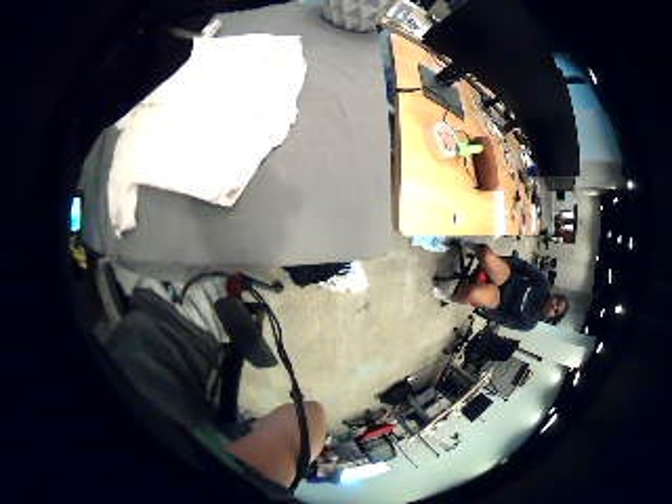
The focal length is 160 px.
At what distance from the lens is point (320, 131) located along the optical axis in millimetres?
270

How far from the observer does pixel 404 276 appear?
68.92 inches

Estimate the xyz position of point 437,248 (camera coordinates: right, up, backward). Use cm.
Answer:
(108.0, -21.2, -160.4)

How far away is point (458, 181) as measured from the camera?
1.590 ft

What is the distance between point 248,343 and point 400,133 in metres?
0.727

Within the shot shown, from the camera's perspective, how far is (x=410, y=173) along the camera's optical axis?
1.363 feet

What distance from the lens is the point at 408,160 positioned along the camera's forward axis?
1.344 ft

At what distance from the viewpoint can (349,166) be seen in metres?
0.291

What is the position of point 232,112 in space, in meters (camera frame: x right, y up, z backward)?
(-0.187, 0.205, -0.208)

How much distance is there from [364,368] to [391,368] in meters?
0.570

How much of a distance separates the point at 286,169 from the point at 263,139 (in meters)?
0.066

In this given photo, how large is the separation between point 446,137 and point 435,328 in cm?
286.3

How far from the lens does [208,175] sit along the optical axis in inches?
8.18

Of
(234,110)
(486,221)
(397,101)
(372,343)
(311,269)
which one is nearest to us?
(234,110)

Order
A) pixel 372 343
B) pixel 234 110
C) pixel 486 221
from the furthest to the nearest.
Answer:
1. pixel 372 343
2. pixel 486 221
3. pixel 234 110

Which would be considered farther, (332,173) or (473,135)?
(473,135)

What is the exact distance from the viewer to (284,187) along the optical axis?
0.849ft

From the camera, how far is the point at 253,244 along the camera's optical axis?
0.248m

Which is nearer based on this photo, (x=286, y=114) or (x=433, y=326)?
(x=286, y=114)

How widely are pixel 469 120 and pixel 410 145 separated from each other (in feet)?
1.459

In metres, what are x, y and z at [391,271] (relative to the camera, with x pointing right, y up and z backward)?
(0.569, -0.461, -1.685)

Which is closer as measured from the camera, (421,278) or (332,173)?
(332,173)

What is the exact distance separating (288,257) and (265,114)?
25.6 cm
